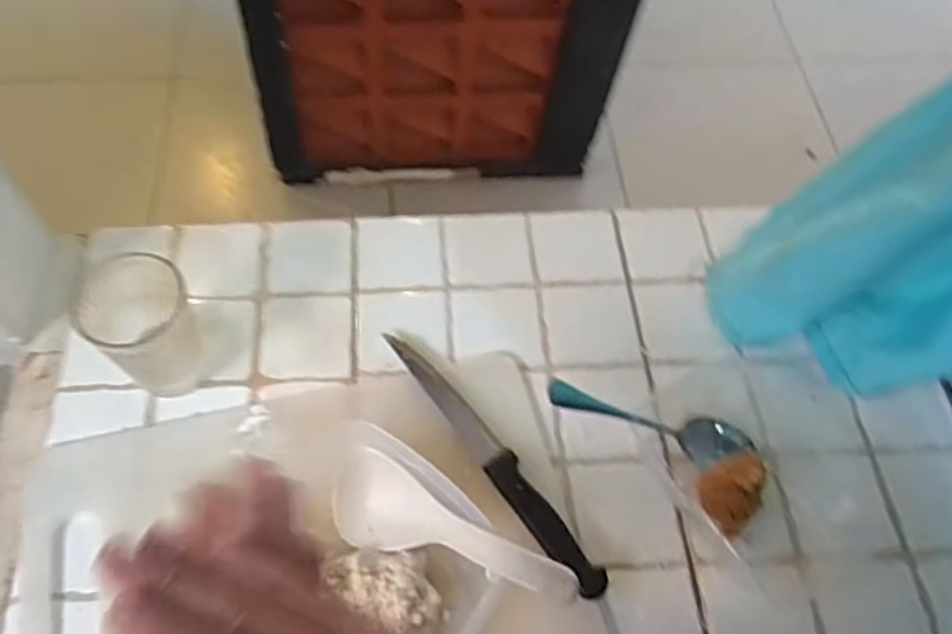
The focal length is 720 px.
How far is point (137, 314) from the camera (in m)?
0.534
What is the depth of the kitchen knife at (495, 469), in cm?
56.6
